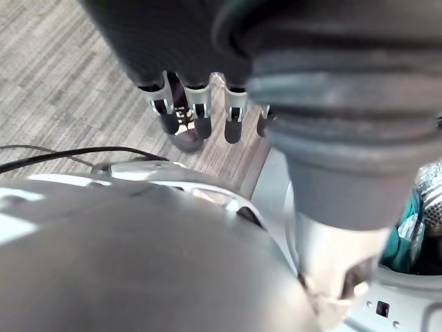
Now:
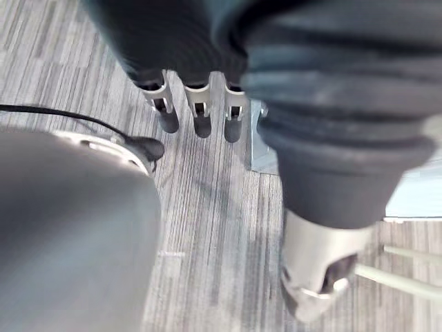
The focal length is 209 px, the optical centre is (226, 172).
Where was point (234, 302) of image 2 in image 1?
out of view
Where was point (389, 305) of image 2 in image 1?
out of view
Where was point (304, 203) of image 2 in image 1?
on the gripper
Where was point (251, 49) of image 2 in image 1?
on the gripper
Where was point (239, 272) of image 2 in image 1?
out of view
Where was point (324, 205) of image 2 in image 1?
on the gripper
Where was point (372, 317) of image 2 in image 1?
out of view
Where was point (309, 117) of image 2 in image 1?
on the gripper
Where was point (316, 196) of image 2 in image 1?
on the gripper
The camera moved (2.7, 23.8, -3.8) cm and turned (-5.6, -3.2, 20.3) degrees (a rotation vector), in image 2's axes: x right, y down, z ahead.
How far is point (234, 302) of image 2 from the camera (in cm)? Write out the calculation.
Same point in image 1: out of view, so can't triangulate
Estimated depth: about 58.8 cm
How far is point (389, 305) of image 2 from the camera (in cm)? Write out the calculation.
Same point in image 1: out of view, so can't triangulate
Estimated depth: about 74.5 cm
